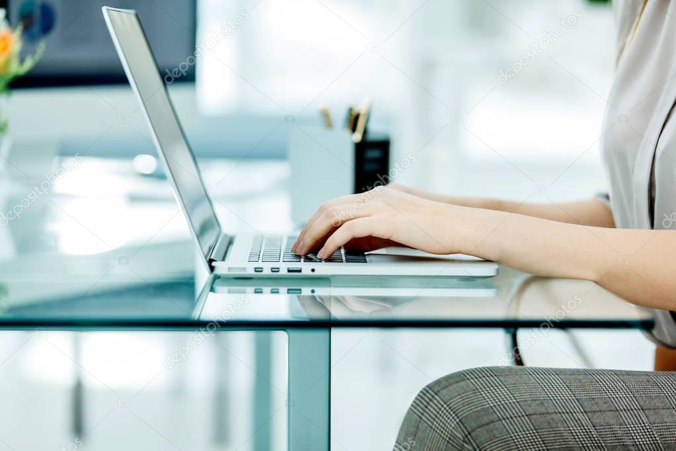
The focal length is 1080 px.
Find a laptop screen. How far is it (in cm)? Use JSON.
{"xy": [164, 125], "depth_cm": 93.9}
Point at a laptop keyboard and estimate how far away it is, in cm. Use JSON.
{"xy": [287, 256], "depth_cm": 90.0}
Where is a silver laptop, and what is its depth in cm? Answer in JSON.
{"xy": [205, 215], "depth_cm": 95.9}
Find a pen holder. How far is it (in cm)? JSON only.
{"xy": [333, 166], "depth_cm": 111.0}
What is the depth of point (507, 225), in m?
0.859
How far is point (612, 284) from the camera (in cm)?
84.9
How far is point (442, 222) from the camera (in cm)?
86.1
